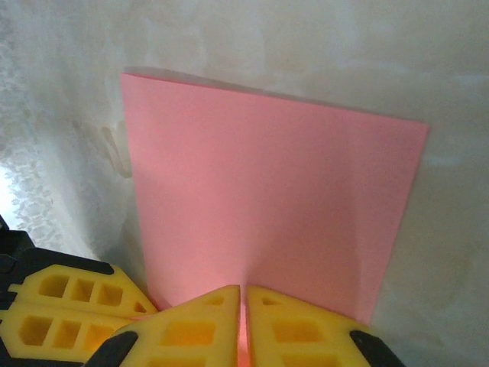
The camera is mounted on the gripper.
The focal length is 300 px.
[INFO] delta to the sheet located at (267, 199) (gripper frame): 1cm right; 4cm up; 0cm back
